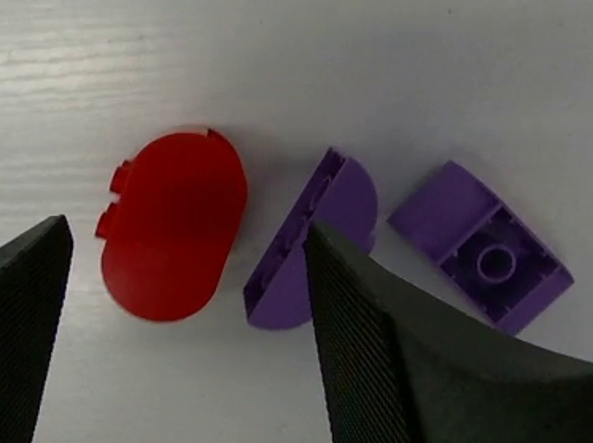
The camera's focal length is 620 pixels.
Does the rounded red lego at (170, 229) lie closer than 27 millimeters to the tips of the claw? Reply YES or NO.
NO
